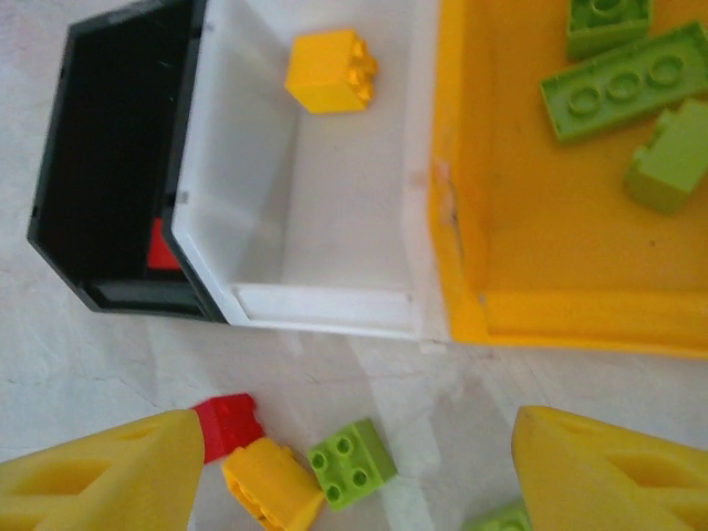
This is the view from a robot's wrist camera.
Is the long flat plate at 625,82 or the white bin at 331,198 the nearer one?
the long flat plate
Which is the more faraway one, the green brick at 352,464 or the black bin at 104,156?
the black bin
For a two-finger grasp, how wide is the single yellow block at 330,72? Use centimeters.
5.1 cm
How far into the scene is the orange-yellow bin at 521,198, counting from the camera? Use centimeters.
20.6 cm
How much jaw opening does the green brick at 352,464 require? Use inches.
1.4 in
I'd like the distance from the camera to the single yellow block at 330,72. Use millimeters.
236 mm
